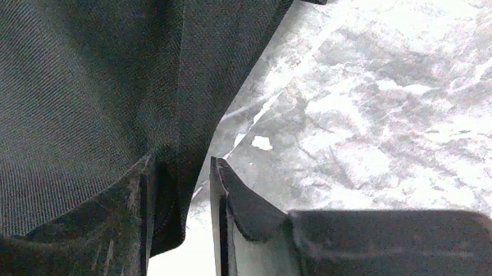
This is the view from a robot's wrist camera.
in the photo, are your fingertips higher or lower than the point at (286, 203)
higher
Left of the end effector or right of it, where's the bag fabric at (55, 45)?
left
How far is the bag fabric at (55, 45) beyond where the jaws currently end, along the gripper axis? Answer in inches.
approx. 1.3 in
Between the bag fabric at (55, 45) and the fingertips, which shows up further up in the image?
the bag fabric at (55, 45)
